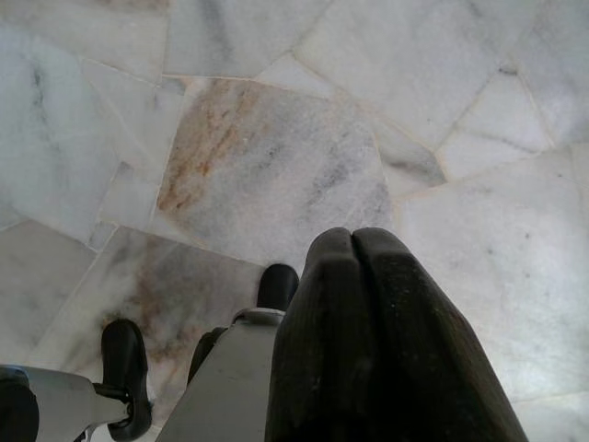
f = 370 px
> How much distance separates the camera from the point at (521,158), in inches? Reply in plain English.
Seen from the camera, the point at (521,158) lies at a depth of 25.7 in.
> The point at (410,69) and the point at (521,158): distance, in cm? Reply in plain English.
The direct distance between the point at (410,69) and the point at (521,158) works out to 25.2 cm.
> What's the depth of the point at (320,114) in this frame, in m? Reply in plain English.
From the lens, the point at (320,114) is about 0.667 m away.
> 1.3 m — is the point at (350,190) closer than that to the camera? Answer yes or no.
Yes.
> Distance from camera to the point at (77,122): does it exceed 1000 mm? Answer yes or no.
No.
